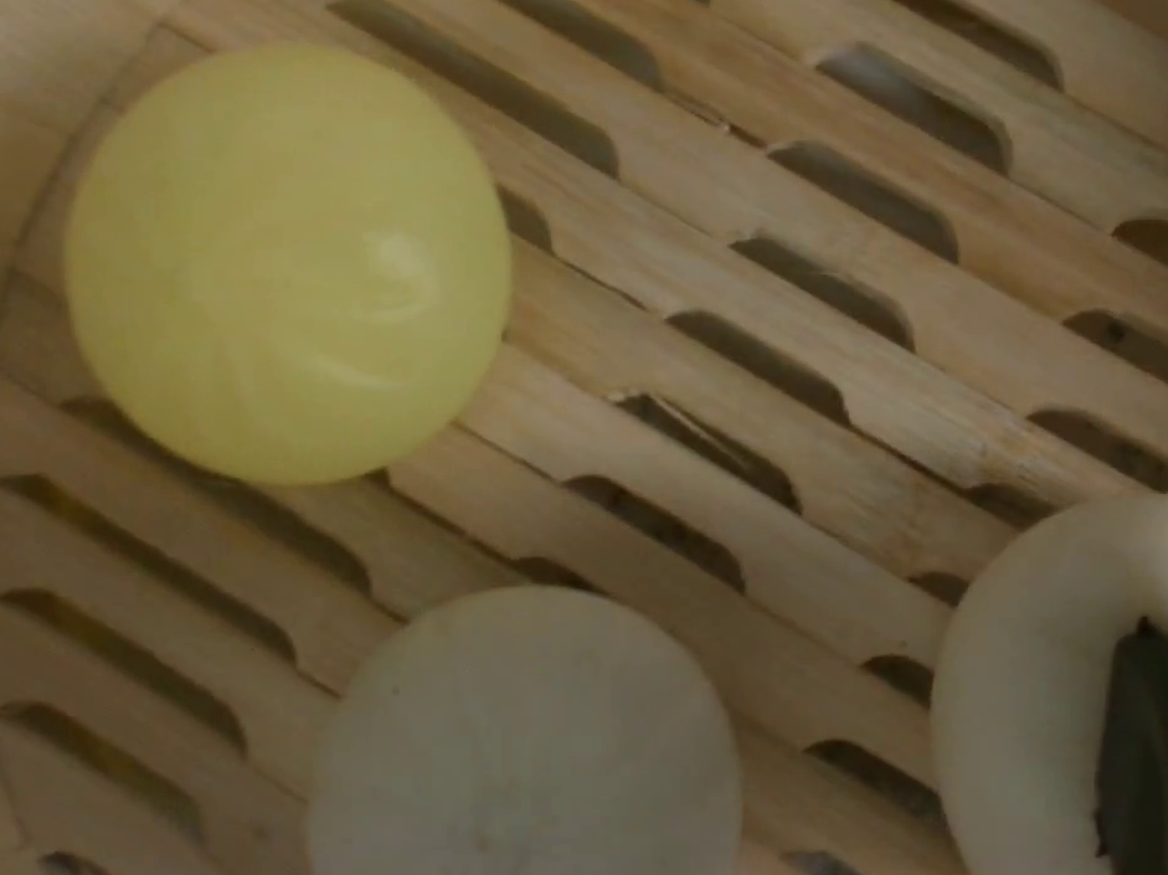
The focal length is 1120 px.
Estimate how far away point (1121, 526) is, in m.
0.128
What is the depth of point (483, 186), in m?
0.145
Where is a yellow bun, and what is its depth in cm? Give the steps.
Pixel: (291, 237)
Opposite edges: (67, 264), (509, 264)
Span in pixels = 509 - 67 = 442 px
Actual span ≈ 5.5 cm
Depth = focal length * actual span / span in pixels = 1120 * 5.5 / 442 = 13.9 cm
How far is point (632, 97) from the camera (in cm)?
16.8
